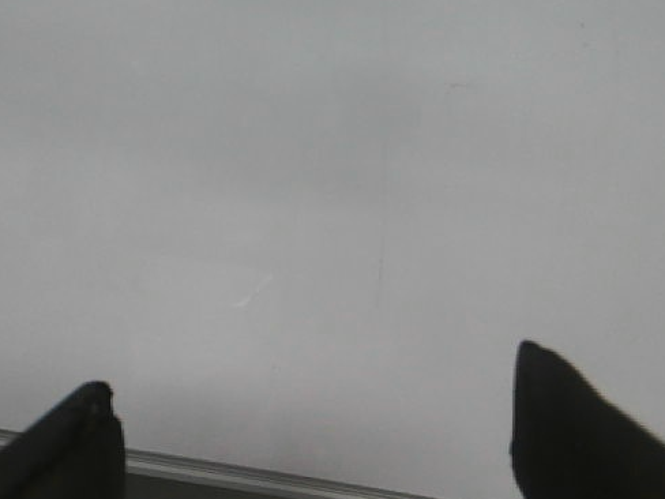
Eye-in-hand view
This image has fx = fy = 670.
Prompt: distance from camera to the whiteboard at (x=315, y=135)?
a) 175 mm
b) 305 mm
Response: b) 305 mm

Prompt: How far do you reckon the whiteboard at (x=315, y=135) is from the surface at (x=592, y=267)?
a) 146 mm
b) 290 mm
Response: a) 146 mm

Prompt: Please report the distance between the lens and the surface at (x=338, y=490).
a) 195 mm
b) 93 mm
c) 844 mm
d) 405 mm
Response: d) 405 mm

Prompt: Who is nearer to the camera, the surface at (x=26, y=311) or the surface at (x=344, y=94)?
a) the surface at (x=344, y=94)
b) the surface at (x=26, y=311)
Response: a) the surface at (x=344, y=94)

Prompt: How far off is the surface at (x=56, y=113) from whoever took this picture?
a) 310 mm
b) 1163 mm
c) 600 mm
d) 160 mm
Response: a) 310 mm

